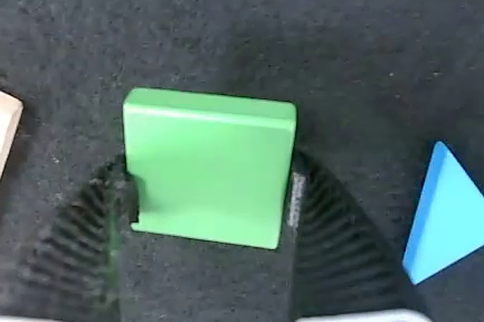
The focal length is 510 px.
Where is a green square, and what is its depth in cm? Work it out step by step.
Pixel: (208, 158)
Endpoints: (126, 156), (288, 177)
Size in the image = sqrt((288 - 126)^2 + (177 - 156)^2) = 163 px
True size ≈ 3.9 cm
Depth = focal length * true size / size in the image = 510 * 3.9 / 163 = 12.2 cm
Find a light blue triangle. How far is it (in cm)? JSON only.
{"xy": [454, 220], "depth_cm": 14.9}
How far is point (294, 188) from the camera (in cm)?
11.8
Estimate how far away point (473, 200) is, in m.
0.15
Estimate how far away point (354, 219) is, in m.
0.10
